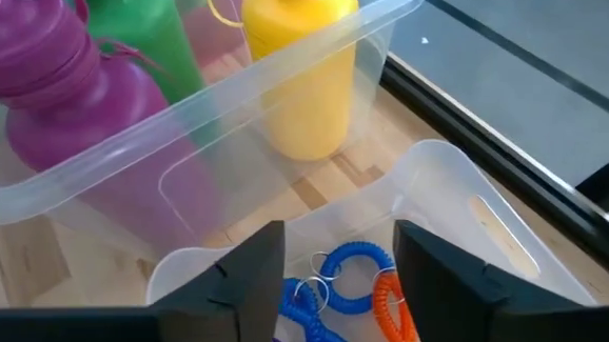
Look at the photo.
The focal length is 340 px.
Query: The surface at (451,334) or the surface at (43,33), farther from camera?
Result: surface at (43,33)
Query: From the camera, how far is the surface at (194,237)? In metres, please. No need to be exact. Number only.
Result: 0.26
Query: The surface at (578,114) — depth? In metres, please. No need to be exact. Number only.
Result: 1.40
Query: Estimate how far from the lens the surface at (336,190) is. In metres, please. No need to be exact. Number only.
Result: 0.29
Query: In this photo, does the surface at (553,41) lie less than 3.8 meters from the point the shot was taken from?
Result: yes
Query: Any idea how far the surface at (194,237) is from the surface at (50,26)? In metres, please. No need to be exact. Number only.
Result: 0.16
Query: How far does the surface at (50,26) lie from the point of view of this shot? In metres, please. No need to be exact. Number only.
Result: 0.13
